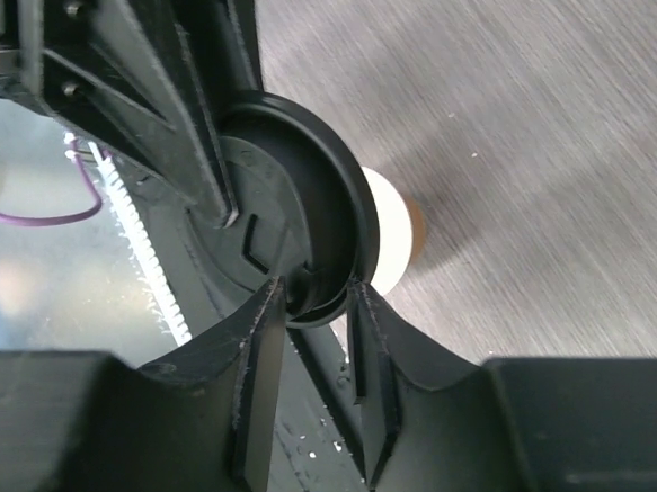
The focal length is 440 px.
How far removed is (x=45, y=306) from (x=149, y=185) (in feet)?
0.800

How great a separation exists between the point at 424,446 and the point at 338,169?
9.6 centimetres

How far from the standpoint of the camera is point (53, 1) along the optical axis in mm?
129

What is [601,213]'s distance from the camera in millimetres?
287

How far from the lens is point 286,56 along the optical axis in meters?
0.383

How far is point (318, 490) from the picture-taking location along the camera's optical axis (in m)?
0.394

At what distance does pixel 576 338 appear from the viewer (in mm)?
298

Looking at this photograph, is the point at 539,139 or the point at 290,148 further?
the point at 539,139

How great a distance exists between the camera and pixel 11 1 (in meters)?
0.137

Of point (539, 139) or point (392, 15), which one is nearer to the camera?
point (539, 139)

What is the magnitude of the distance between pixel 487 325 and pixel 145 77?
27.8 centimetres

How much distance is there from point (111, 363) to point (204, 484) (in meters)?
0.037

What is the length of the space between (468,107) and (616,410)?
0.318 meters

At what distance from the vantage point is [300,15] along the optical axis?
0.375m

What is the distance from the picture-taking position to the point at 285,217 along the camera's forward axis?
0.140 metres

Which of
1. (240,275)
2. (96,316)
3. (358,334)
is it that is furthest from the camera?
(96,316)

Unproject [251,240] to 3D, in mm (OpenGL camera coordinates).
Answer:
(-27, 2, -157)

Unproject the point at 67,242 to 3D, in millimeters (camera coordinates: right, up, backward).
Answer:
(-318, 4, -530)

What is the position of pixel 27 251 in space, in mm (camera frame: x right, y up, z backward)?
(-393, -7, -568)

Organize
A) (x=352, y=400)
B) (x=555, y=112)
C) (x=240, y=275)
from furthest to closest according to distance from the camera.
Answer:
(x=352, y=400)
(x=555, y=112)
(x=240, y=275)

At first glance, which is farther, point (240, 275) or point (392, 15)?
point (392, 15)

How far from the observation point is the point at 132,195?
1.548ft

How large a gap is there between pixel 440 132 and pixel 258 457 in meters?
0.288
